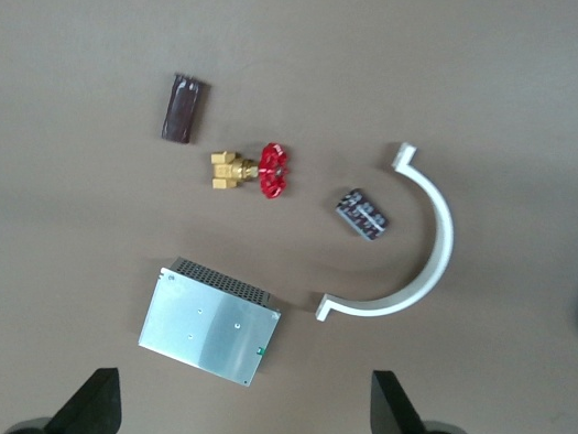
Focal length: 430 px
Input: From where this photo was taken, how far away is the spot at pixel x=62, y=392 (cm)? Digits only.
Output: 51.0
Input: The spot at pixel x=7, y=194 to the spot at pixel x=2, y=194, how far (cm)? Digits only.
Output: 0.5
Input: Distance of the spot at pixel x=2, y=194 from the lens (cm)? Digits only.
Output: 45.0
Input: Find the depth of the spot at pixel x=202, y=310. Give it in cm. Digits only.
Output: 43.5
